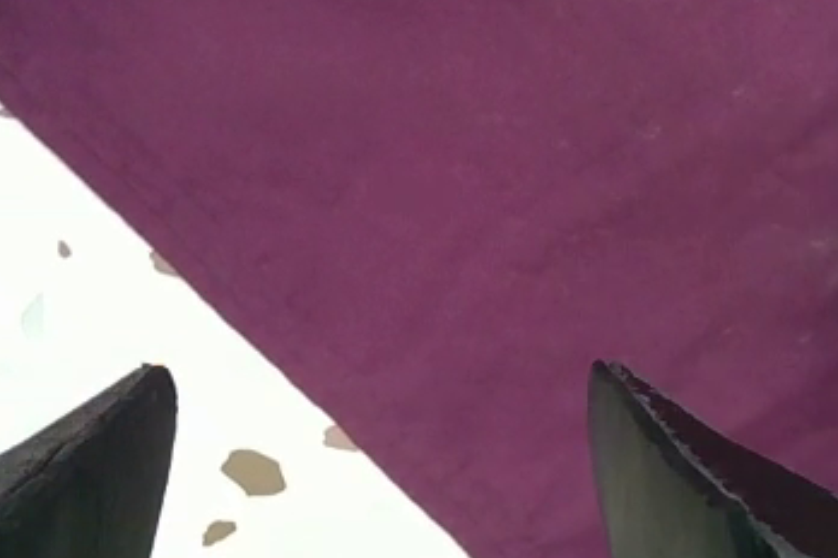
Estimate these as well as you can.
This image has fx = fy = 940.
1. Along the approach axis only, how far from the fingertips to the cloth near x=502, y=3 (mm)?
Around 108 millimetres forward.
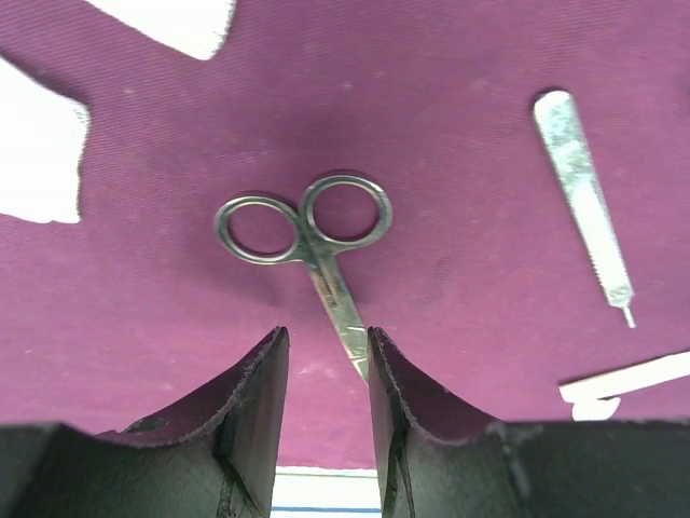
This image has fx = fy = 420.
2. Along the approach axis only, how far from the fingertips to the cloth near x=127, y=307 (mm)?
Around 9 millimetres forward.
